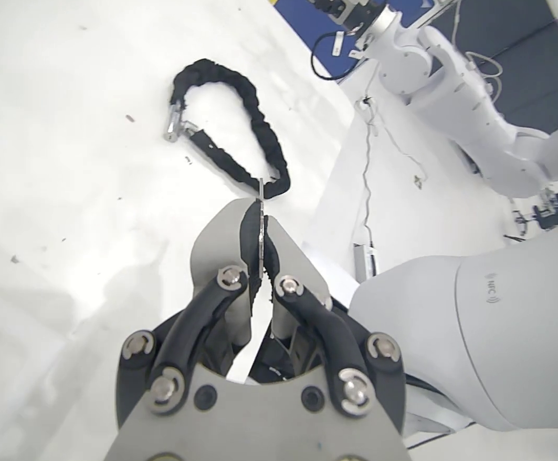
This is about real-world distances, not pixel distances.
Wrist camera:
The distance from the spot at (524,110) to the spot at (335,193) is three hundred fifty-seven centimetres.
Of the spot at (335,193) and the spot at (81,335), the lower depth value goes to the spot at (81,335).
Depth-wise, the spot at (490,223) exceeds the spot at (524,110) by fifty-four centimetres.
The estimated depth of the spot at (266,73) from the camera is forty-seven centimetres.
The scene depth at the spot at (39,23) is twenty-four centimetres.
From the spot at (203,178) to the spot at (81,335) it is twenty-one centimetres.
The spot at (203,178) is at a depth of thirty-two centimetres.
